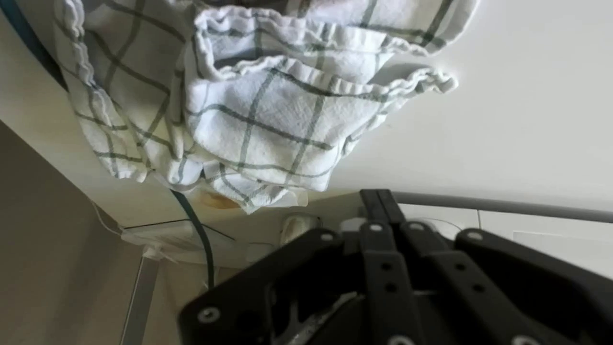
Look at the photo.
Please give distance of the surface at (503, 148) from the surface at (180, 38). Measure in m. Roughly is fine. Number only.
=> 0.25
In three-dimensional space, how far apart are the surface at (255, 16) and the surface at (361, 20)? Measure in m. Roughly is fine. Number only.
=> 0.05
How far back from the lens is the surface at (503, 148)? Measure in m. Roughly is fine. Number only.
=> 0.28
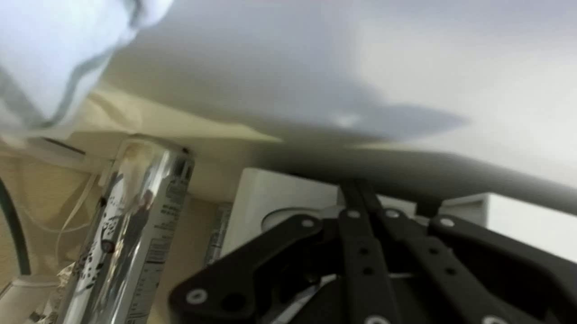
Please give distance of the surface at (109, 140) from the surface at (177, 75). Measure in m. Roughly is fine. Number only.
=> 0.18
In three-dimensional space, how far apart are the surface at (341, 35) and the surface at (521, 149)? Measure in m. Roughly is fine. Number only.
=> 0.09
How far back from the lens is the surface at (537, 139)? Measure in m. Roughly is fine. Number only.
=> 0.12
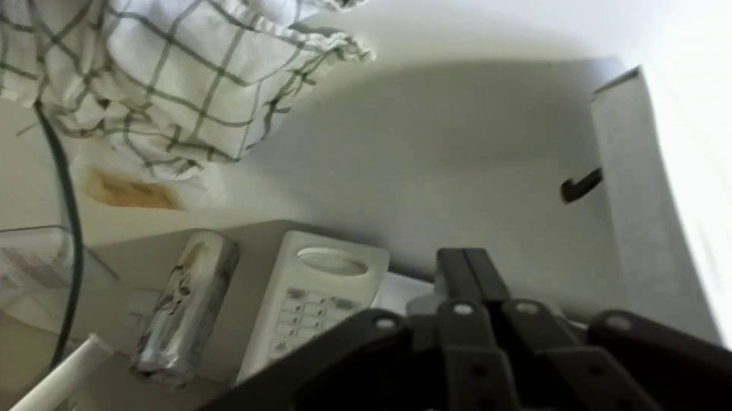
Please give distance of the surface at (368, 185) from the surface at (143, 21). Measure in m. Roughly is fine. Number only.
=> 0.21
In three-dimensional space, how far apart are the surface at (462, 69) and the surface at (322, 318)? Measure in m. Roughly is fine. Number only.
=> 0.22
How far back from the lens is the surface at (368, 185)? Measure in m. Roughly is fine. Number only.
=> 0.47
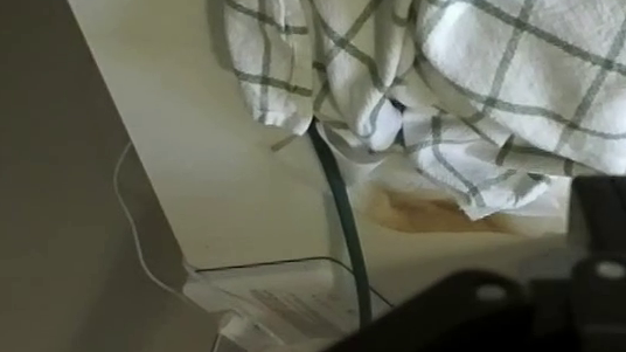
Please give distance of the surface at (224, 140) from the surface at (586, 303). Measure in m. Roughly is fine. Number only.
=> 0.45
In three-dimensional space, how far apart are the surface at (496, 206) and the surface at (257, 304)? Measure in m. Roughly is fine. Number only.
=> 0.33
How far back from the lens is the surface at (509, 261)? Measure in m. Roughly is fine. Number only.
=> 0.55
